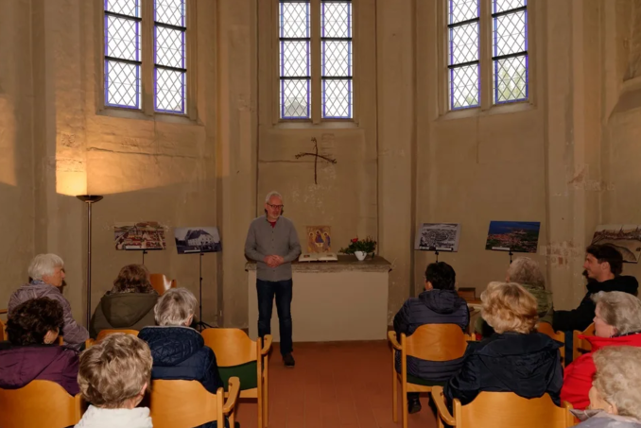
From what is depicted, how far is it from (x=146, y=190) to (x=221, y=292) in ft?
6.70

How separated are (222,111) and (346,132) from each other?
2229mm

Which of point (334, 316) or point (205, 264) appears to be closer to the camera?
point (334, 316)

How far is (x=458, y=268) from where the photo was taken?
9.23 metres

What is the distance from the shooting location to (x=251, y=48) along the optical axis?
8.92 m

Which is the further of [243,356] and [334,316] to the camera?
[334,316]

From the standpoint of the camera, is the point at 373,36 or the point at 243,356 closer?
the point at 243,356

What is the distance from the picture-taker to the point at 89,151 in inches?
318

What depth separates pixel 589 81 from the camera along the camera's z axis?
7713mm

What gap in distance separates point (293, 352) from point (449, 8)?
21.2 feet

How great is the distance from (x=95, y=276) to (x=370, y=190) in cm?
474

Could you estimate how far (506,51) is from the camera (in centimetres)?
883

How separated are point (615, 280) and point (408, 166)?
4991 mm

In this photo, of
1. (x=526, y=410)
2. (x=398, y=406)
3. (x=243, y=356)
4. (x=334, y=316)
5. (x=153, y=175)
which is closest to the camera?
(x=526, y=410)

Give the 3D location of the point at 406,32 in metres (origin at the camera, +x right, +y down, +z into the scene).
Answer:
(1.43, -3.04, 9.05)

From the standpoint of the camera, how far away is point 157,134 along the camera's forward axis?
8775 millimetres

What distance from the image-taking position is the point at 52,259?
4.18 metres

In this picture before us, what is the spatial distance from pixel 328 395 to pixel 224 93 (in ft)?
18.0

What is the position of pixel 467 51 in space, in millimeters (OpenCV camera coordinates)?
(2524, -2791, 9275)

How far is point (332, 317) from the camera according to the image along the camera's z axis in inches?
286

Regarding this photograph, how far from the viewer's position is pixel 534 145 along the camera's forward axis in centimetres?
839

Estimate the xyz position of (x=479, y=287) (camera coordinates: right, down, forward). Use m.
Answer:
(2.65, 1.22, 8.99)

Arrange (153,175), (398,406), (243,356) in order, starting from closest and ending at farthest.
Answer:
(243,356) → (398,406) → (153,175)
